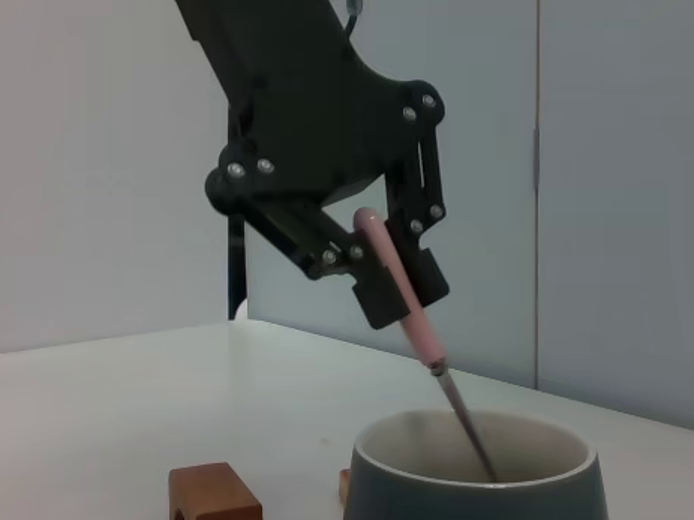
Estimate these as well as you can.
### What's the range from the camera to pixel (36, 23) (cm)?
The camera is 85.0 cm from pixel (36, 23).

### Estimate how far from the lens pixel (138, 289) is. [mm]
It's roughly 943 mm from the lens.

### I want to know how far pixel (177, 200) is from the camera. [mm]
Approximately 964 mm.

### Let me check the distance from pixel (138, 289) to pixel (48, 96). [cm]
21.3 cm

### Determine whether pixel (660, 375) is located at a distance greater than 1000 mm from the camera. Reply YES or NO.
NO

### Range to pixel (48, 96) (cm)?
I'd say 86.3 cm.

